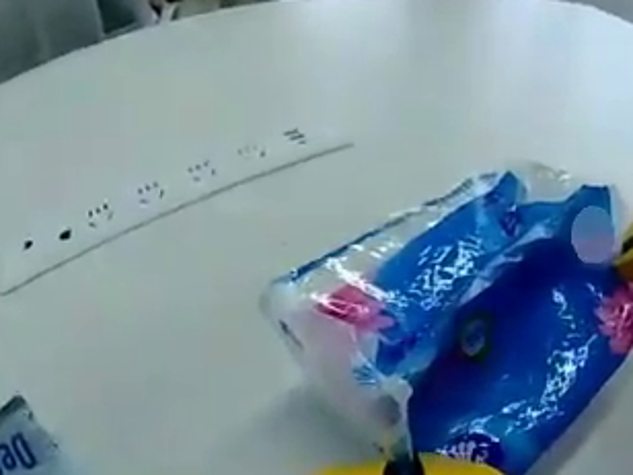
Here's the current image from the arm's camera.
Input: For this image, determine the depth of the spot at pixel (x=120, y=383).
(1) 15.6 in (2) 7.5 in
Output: 2
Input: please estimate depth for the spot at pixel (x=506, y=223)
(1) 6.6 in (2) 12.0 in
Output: 1
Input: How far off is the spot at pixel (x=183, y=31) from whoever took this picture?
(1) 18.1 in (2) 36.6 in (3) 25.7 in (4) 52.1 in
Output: 3
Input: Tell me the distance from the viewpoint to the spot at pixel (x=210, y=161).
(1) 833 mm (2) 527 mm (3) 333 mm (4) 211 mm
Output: 3
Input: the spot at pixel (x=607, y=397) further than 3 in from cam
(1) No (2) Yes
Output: 2
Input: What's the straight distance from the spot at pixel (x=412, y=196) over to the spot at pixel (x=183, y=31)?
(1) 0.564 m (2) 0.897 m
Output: 1
